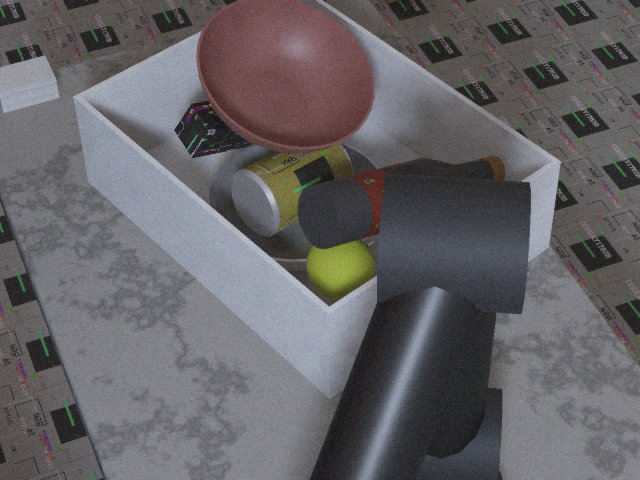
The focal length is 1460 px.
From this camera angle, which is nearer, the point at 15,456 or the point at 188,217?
the point at 188,217

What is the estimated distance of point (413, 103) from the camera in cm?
156.0

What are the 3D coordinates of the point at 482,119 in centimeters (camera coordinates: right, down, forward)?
(16.5, -12.2, 147.7)

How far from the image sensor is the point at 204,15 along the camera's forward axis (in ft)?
10.154

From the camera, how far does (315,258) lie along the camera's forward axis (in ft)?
4.510

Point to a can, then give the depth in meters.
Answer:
[282, 185], 1.450 meters

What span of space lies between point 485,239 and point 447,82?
200.2cm

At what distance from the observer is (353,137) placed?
1626 millimetres

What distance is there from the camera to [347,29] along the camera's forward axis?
5.216 feet

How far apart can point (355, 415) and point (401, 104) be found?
2.151ft

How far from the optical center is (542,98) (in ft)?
9.470

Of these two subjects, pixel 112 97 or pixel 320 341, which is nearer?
pixel 320 341

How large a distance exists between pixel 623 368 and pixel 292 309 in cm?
32.5

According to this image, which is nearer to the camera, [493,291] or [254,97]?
[493,291]

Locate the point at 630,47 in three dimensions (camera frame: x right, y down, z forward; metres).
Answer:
(0.638, -0.396, 2.997)

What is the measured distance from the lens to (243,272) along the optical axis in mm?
1383

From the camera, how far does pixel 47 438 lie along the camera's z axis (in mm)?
2315

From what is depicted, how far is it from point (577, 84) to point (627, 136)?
0.578 feet
